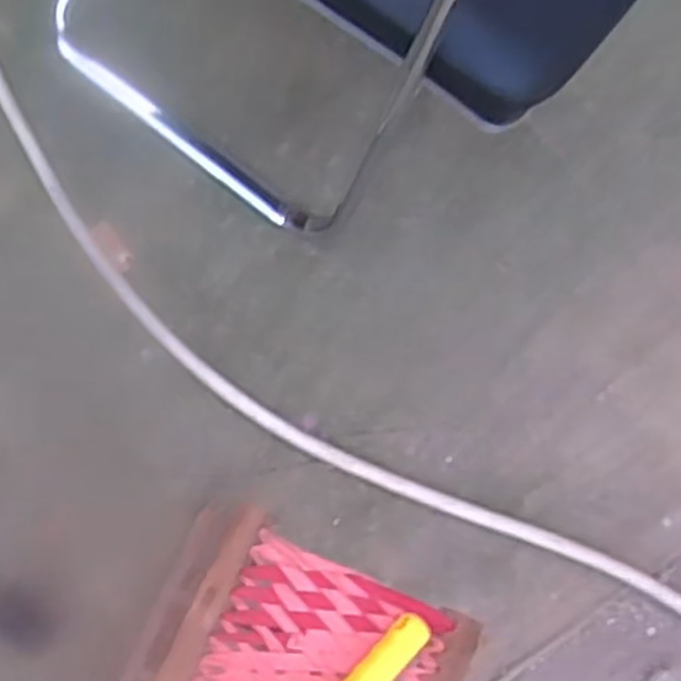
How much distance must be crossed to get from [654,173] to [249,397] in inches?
26.08

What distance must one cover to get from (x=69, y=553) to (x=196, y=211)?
48.2cm

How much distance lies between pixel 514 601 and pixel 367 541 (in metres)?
0.187

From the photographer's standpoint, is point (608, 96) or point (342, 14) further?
point (608, 96)

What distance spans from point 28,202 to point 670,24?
38.75 inches

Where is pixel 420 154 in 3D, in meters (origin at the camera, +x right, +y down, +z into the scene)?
(0.095, -0.259, 1.185)

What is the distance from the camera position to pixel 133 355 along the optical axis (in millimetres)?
1014

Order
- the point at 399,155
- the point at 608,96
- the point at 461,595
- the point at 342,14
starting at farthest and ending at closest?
the point at 608,96
the point at 399,155
the point at 461,595
the point at 342,14

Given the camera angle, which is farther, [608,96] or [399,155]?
[608,96]

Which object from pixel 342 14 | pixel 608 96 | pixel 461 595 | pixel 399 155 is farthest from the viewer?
pixel 608 96

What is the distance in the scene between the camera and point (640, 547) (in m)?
1.148

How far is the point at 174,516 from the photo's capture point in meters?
1.009

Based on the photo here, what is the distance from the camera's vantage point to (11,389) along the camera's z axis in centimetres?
97.8

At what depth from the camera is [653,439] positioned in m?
1.178

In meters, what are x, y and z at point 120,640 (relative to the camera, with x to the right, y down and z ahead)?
(-0.260, 0.346, 0.920)

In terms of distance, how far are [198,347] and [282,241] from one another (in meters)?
0.184

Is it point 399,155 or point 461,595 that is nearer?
point 461,595

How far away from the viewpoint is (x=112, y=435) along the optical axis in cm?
99.5

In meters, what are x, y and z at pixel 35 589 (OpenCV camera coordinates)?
(-0.364, 0.294, 0.919)

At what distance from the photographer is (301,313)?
3.677ft

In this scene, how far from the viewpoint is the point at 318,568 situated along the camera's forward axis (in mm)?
752

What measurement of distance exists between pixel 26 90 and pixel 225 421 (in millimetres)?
535

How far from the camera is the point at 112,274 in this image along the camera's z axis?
1.033 metres
